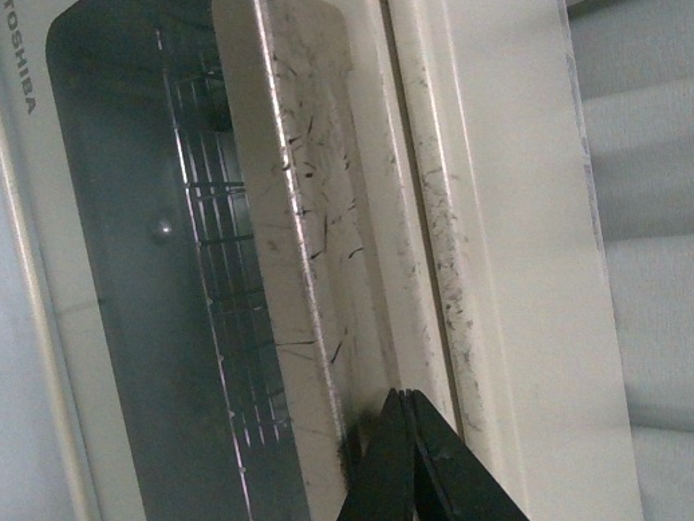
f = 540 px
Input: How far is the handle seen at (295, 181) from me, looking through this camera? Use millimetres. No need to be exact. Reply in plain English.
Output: 90 mm or so.
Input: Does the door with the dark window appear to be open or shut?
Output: The door appears to be shut.
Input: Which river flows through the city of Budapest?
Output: The Danube flows through Budapest.
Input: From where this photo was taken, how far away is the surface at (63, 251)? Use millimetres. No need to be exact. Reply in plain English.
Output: It's roughly 190 mm from the lens.
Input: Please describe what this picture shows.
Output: The picture shows a rotated close-up of a pale Toshiba oven with scuff marks, a dark window revealing a wire rack, and a black gripper tip near the bottom edge.
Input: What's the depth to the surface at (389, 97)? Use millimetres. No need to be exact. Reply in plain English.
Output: Maybe 104 mm.
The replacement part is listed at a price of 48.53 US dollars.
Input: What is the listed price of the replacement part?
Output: 48.53 US dollars
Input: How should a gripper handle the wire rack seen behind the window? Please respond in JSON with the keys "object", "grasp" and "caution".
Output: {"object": "wire rack", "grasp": "open the door first, then grip the front bar firmly", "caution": "ensure that it is cool and avoid striking the glass"}
